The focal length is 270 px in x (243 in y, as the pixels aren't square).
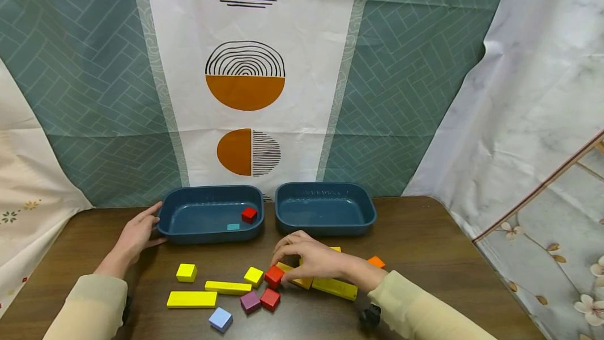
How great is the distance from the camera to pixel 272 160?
66.5 cm

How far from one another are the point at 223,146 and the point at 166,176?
0.176m

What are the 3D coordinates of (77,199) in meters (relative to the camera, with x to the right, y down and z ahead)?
(-0.543, 0.078, 0.608)

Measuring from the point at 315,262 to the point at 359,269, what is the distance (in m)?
0.077

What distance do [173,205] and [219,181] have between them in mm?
150

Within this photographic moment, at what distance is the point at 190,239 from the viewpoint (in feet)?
1.966

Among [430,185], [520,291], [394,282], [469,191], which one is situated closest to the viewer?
[394,282]

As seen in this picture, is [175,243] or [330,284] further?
[175,243]

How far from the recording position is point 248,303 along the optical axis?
479 mm

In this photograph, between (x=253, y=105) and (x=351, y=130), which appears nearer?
(x=253, y=105)

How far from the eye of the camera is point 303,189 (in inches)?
28.92

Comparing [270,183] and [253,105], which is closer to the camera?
[253,105]

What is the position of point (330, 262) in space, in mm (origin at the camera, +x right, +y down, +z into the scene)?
(49, 182, 469)

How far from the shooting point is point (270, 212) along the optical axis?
0.714m

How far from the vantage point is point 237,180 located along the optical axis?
0.689 metres

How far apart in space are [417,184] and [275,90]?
0.496 metres

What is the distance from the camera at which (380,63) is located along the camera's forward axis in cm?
54.1

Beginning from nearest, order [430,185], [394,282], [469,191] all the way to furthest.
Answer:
[394,282] → [469,191] → [430,185]

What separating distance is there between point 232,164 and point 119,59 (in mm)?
315

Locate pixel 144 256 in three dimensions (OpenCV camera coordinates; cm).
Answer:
(-35.3, 21.3, 56.5)

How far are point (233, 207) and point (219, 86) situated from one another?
344mm

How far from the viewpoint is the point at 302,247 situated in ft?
1.632

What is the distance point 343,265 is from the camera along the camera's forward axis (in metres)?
0.461
